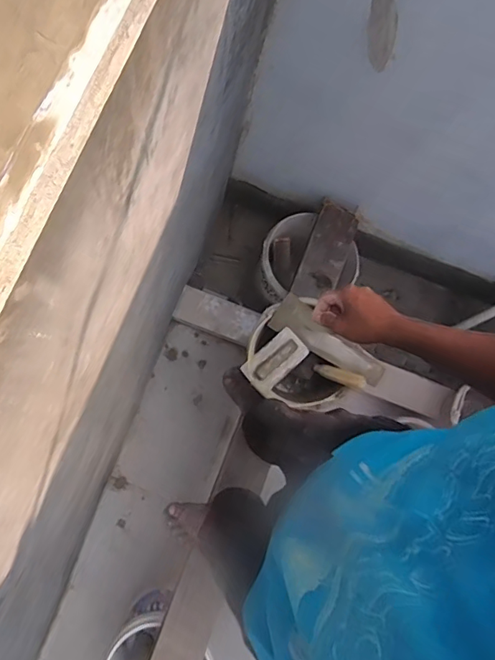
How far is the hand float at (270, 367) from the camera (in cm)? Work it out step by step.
Edges: (295, 334), (251, 386)
True span ≈ 16.2 cm
Span in pixels = √((295 - 251)² + (386 - 334)²) = 68 px
Focal length ≈ 480 px
Distance = focal length × true span / span in pixels = 480 × 16.2 / 68 = 114.4 cm
